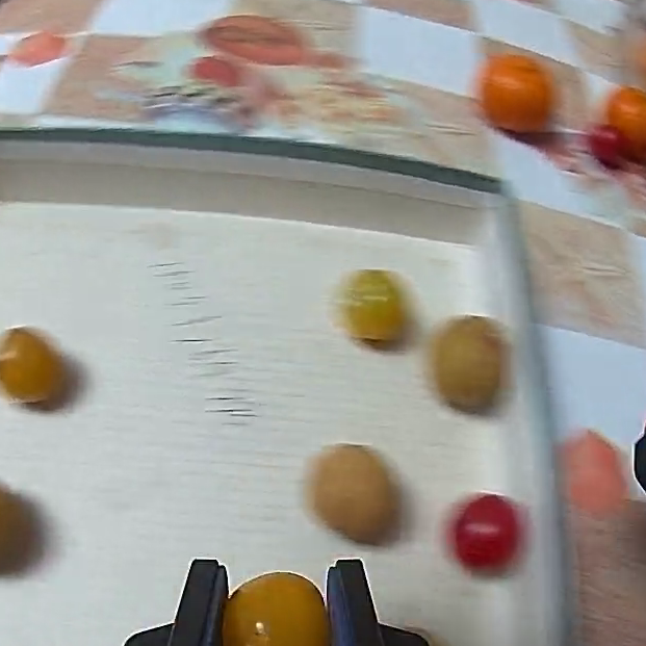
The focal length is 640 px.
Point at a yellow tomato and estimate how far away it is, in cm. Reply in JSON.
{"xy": [275, 627], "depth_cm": 10.6}
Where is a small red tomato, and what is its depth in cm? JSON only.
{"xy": [486, 532], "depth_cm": 16.7}
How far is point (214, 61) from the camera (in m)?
0.26
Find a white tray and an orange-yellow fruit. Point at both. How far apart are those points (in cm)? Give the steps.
White tray: at (169, 287), depth ≈ 20.5 cm
Orange-yellow fruit: at (25, 365), depth ≈ 17.0 cm
Difference across the image ≈ 4.5 cm
Depth difference = 20.5 - 17.0 = 3.5 cm
Distance = sqrt(difference across the image^2 + depth difference^2) = sqrt(4.5^2 + 3.5^2) = 5.7 cm
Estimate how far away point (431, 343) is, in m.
0.21
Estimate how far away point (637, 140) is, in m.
0.26
